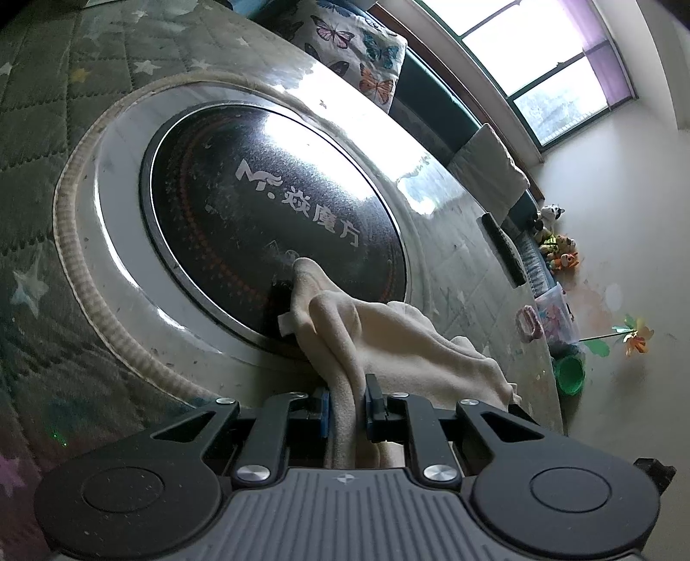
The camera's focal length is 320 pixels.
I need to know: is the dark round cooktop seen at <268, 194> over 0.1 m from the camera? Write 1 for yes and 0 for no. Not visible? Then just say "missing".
1

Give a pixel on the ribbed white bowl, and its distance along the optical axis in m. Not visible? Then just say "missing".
missing

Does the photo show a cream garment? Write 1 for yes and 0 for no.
1

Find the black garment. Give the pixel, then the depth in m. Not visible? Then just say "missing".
missing

